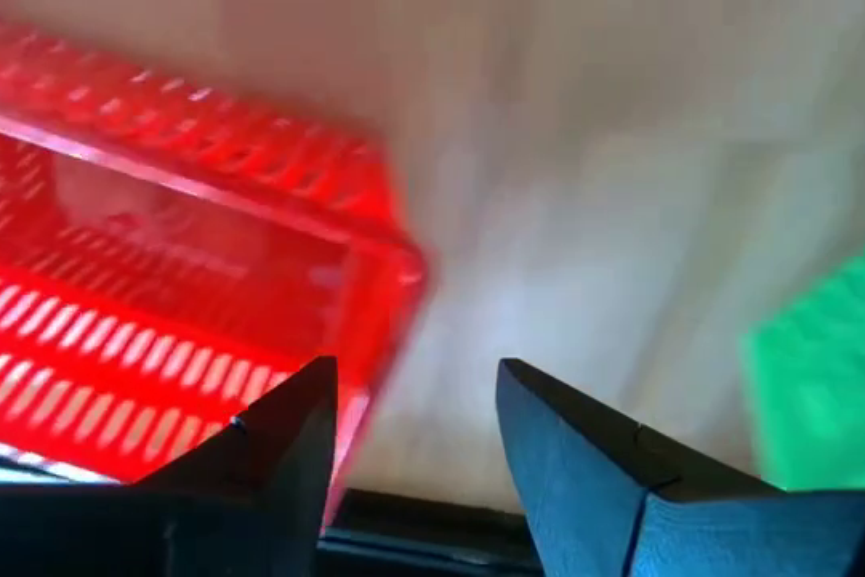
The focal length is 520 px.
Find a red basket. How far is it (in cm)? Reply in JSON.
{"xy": [136, 246], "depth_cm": 16.6}
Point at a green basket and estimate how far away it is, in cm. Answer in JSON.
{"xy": [819, 347], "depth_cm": 13.2}
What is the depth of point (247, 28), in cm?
12.4
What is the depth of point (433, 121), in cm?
13.0
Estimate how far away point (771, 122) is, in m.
0.117
